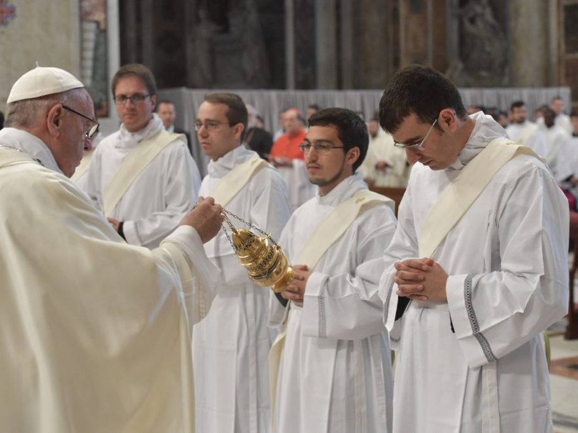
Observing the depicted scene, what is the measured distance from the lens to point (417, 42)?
22483mm

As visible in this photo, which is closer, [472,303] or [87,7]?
[472,303]

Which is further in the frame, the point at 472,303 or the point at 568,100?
the point at 568,100

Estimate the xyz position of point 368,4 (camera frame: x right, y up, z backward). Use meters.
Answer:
(1.92, 5.08, -22.88)

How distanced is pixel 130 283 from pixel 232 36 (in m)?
20.4

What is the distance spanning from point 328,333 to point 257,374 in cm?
108

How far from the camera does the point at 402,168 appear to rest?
1531cm

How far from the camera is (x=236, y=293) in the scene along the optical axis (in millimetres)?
5083

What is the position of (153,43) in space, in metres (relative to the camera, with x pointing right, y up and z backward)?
(-3.22, 4.09, -22.53)

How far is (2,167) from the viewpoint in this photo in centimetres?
299

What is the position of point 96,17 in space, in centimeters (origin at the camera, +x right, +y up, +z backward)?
(-254, 262, -1250)

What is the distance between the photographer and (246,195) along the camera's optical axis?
16.6 feet

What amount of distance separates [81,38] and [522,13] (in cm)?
1392

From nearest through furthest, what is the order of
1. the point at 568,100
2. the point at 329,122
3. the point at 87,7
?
the point at 329,122, the point at 87,7, the point at 568,100

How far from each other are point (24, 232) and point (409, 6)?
67.3ft

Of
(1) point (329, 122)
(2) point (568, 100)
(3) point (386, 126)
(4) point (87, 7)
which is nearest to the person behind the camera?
(3) point (386, 126)

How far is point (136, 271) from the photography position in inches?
118

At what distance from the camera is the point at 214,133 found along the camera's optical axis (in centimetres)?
516

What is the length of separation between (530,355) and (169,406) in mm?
1251

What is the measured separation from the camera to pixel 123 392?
3019 millimetres

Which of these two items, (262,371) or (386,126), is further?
(262,371)

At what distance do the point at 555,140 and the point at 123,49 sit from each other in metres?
10.7

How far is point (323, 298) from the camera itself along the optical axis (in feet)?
13.3
